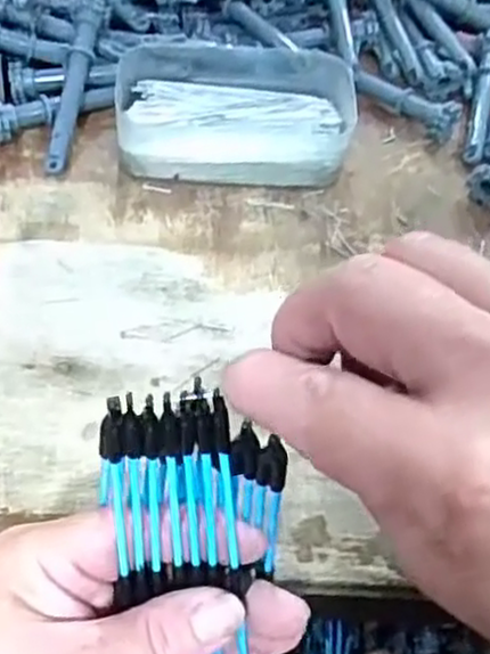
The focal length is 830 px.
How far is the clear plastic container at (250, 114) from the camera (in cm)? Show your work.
Edge pixels: (115, 107), (357, 121)
True size ≈ 12.5 cm
Apparent size = √((357 − 115)² + (121 − 107)²) = 242 px
Distance = focal length × true size ÷ apparent size = 830 × 12.5 ÷ 242 = 42.9 cm
